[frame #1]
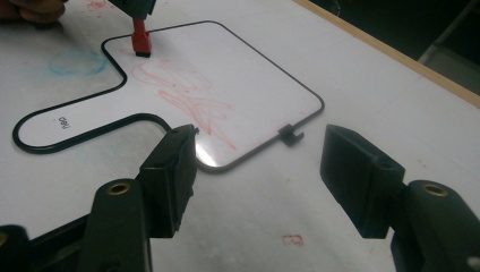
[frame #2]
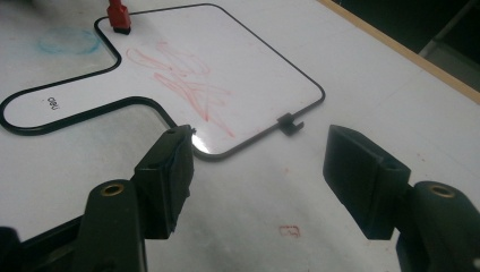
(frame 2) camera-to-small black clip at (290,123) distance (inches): 8
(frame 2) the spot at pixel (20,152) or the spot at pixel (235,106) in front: spot at pixel (20,152)
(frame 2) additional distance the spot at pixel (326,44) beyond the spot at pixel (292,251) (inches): 7
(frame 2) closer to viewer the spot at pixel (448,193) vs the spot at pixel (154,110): spot at pixel (448,193)
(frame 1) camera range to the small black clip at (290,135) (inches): 9
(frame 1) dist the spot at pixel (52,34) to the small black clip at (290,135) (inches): 11
